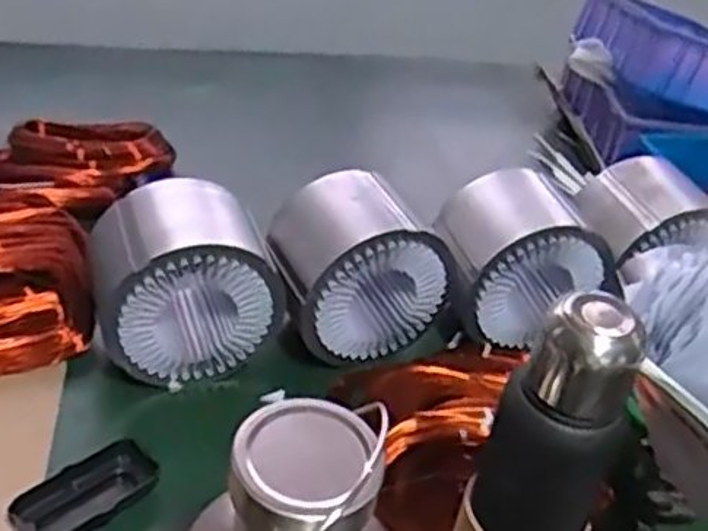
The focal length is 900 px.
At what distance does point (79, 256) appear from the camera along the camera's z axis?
90.2 cm

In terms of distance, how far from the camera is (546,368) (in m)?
0.510

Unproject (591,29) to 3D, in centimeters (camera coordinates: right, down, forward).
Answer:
(36.1, -35.7, 136.2)

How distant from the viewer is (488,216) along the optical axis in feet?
2.936

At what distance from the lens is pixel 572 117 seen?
4.644 feet

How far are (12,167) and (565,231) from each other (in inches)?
24.57

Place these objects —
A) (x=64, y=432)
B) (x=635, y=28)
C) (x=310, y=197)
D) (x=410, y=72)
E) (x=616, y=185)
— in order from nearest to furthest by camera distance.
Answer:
(x=64, y=432)
(x=310, y=197)
(x=616, y=185)
(x=635, y=28)
(x=410, y=72)

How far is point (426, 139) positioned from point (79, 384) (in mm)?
776

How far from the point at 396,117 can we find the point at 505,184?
0.553 m

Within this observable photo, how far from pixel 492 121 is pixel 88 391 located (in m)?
0.847

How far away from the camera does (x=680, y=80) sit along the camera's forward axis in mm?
1199

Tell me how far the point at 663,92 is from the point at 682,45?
66mm

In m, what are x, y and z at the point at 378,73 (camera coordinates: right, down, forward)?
(0.040, -0.308, 1.445)

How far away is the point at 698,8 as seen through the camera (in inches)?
80.56

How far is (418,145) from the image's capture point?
4.691 ft

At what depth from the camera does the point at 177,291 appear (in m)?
0.763

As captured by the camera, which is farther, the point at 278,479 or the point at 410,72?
the point at 410,72

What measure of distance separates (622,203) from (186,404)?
1.574 ft

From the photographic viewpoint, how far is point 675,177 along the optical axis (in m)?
0.969

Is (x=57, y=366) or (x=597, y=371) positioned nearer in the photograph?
(x=597, y=371)

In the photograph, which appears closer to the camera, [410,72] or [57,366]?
[57,366]

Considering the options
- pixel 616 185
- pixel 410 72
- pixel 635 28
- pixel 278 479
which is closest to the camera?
pixel 278 479

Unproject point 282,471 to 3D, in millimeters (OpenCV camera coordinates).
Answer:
(-36, 104, 455)
